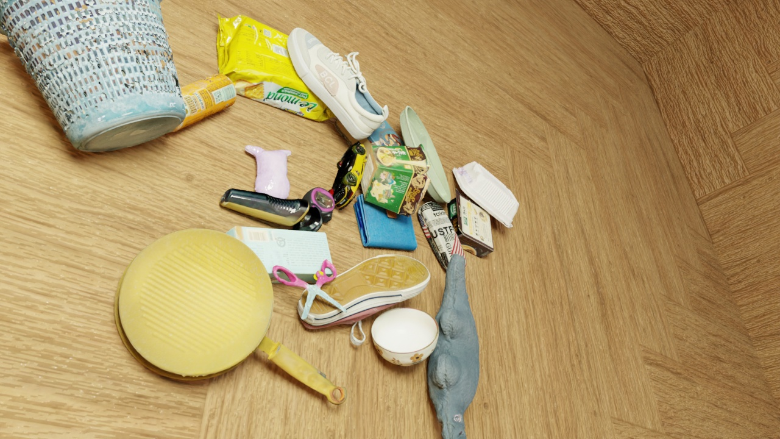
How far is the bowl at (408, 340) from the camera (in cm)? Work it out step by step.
Edge pixels: (371, 336), (438, 336)
True span ~ 11.5 cm
Span in the image = 438 - 371 = 67 px
Focal length ~ 560 px
Distance from the camera = focal length * true span / span in the image = 560 * 11.5 / 67 = 96.1 cm
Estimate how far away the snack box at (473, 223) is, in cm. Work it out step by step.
Edge pixels: (458, 190), (486, 255)
True span ~ 16.1 cm
Span in the image = sqrt((486 - 458)**2 + (255 - 190)**2) = 71 px
Distance from the camera = focal length * true span / span in the image = 560 * 16.1 / 71 = 127.0 cm
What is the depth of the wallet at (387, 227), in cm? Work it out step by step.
Edge pixels: (355, 216), (417, 244)
True span ~ 13.3 cm
Span in the image = sqrt((417 - 355)**2 + (244 - 216)**2) = 68 px
Distance from the camera = focal length * true span / span in the image = 560 * 13.3 / 68 = 109.5 cm
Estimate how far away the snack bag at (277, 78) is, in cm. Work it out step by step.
Edge pixels: (218, 17), (333, 116)
True span ~ 29.0 cm
Span in the image = sqrt((333 - 218)**2 + (116 - 17)**2) = 152 px
Distance from the camera = focal length * true span / span in the image = 560 * 29.0 / 152 = 106.8 cm
